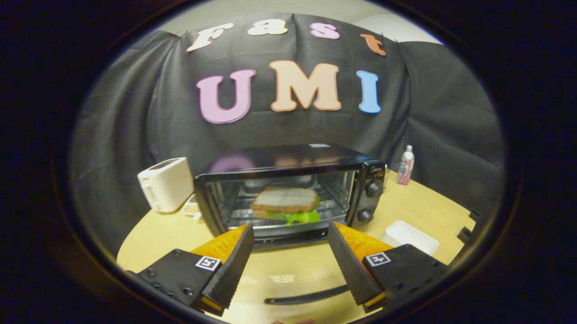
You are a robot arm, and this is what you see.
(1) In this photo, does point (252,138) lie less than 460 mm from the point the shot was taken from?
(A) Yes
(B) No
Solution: B
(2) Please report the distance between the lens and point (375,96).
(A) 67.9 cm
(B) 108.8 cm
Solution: A
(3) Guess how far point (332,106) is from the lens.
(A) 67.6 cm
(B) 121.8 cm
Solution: A
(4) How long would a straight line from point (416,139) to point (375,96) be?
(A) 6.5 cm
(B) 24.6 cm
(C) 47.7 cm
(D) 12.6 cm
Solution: C
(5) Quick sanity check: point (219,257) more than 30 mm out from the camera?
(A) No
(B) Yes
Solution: B
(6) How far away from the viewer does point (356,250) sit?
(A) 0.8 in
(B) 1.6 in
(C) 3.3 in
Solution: C
